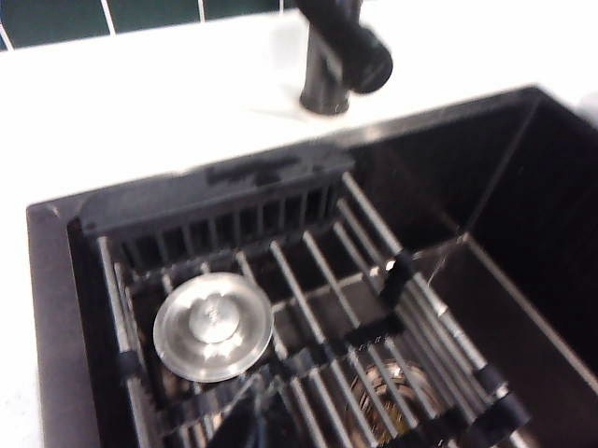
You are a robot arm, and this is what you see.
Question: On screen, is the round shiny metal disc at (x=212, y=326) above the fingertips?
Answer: Yes.

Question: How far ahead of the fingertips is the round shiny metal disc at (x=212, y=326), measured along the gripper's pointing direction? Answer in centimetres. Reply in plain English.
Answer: Depth-wise, along the approach, the round shiny metal disc at (x=212, y=326) lies in front of the fingers by 16.7cm.

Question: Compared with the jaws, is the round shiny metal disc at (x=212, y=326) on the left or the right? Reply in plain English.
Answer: Measured against the claw, the round shiny metal disc at (x=212, y=326) lies left.

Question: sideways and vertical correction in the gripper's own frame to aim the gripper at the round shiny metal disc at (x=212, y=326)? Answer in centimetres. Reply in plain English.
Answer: To center the round shiny metal disc at (x=212, y=326) on the tool axis, the gripper moves 6.0cm to the left and 13.3cm down.

